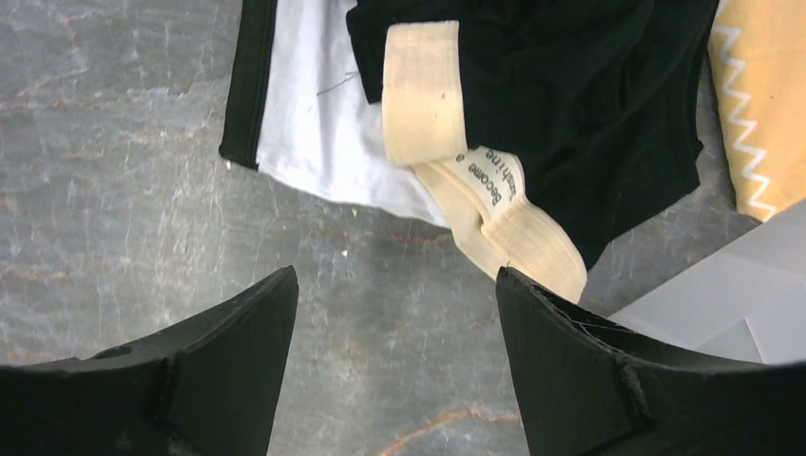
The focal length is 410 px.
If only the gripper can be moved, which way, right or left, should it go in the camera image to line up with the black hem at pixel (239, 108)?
left

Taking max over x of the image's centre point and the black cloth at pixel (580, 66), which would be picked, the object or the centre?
the object

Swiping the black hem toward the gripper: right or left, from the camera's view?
right

